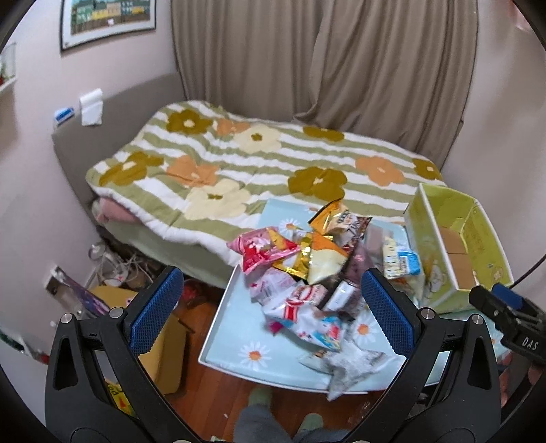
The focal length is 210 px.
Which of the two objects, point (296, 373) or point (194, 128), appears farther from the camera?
point (194, 128)

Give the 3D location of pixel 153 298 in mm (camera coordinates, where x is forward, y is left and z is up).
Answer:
(78, 55, -41)

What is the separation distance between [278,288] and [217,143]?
1019 mm

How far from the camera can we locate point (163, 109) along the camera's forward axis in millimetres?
1163

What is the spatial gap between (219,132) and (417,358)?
1.351 metres

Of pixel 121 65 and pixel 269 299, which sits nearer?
pixel 269 299

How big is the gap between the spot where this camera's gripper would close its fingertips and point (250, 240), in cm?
25.7

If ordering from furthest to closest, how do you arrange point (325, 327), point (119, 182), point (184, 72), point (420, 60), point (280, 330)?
point (184, 72)
point (420, 60)
point (119, 182)
point (280, 330)
point (325, 327)

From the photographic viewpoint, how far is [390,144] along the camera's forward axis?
124.3 cm

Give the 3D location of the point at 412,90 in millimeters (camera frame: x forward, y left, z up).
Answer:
(1059, -965, 820)

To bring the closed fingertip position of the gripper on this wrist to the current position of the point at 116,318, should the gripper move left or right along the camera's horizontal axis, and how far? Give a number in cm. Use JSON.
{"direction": "left", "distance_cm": 6.3}

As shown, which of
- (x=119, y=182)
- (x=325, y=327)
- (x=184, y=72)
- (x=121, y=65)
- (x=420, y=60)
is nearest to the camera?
(x=325, y=327)

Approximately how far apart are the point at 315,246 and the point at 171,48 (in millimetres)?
1762

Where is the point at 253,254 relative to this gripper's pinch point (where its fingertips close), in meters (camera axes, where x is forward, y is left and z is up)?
(0.239, 0.036, -0.047)

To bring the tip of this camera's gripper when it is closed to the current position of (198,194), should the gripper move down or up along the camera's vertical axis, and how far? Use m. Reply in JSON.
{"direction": "up", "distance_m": 0.089}

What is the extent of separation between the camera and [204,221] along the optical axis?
2.242ft

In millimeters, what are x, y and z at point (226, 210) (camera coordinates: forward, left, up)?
(739, 167, -7)

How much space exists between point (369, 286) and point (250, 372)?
0.943 feet

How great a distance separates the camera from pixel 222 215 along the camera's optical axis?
2.355ft

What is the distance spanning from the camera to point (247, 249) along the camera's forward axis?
0.374 meters

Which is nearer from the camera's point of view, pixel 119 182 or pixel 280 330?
pixel 280 330

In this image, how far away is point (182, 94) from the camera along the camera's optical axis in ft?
4.537

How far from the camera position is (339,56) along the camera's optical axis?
1040mm

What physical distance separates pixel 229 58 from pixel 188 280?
1.548 m

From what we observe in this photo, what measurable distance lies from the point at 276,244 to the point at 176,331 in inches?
28.13

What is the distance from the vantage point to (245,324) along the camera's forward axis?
327mm

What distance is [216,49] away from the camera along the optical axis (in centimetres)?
121.6
